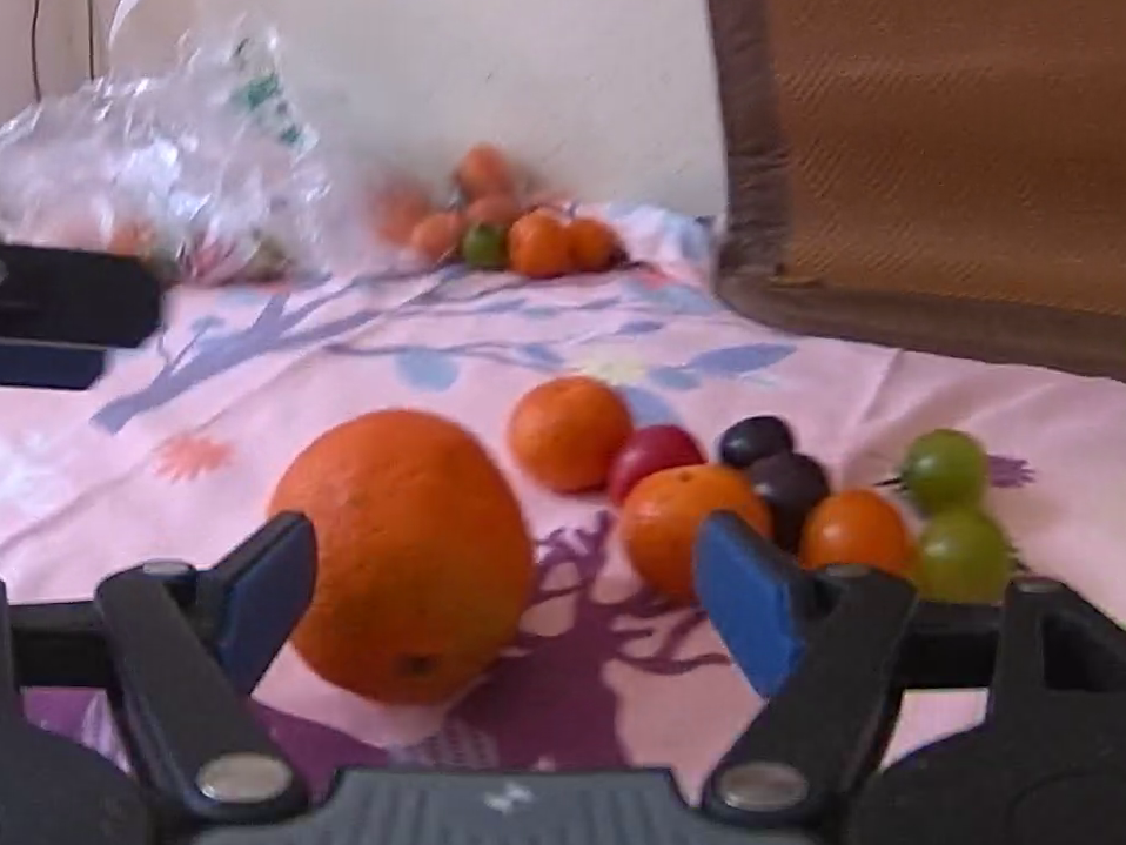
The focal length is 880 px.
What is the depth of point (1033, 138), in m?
0.383
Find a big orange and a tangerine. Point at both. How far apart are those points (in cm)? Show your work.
Big orange: at (426, 550), depth ≈ 17.7 cm
Tangerine: at (569, 428), depth ≈ 27.3 cm
Difference in the image plane ≈ 3.9 cm
Depth difference = 27.3 − 17.7 = 9.6 cm
Distance = √(difference in the image plane² + depth difference²) = √(3.9² + 9.6²) = 10.4 cm
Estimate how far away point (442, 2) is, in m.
0.573
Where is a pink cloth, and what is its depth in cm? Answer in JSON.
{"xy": [47, 491], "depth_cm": 29.9}
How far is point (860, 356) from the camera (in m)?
0.365
